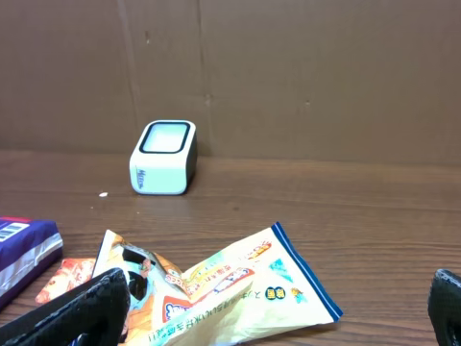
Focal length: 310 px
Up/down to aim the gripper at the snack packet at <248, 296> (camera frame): down
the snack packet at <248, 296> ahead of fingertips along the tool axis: 0.128 meters
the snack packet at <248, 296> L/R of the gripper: left
